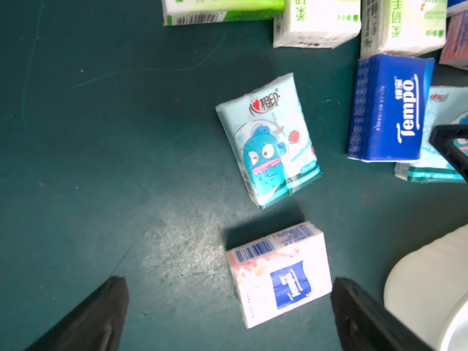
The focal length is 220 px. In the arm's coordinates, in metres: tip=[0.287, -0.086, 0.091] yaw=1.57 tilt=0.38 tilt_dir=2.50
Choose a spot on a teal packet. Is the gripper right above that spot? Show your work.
Teal packet: pixel (454, 105)
Where the gripper would land: (206, 217)
Gap right in the picture ≈ 0.194 m
Gap up in the picture ≈ 0.079 m
Picture right, in the arm's axes = (cos(yaw), sin(yaw)) = (cos(1.57), sin(1.57)) = (0.001, 1.000)
Picture up, in the arm's axes = (-sin(yaw), cos(yaw)) = (-1.000, 0.001)
Move = gap right × picture right + gap up × picture up = 0.194 × (0.001, 1.000) + 0.079 × (-1.000, 0.001) = (-0.079, 0.194) m
Target = tip + move = (0.287, -0.086) + (-0.079, 0.194) = (0.208, 0.108) m
Length of the move = √((-0.079)² + 0.194²) = 0.209 m
Lined up (within 0.02 m)? 0.209 ≥ 0.02, so no
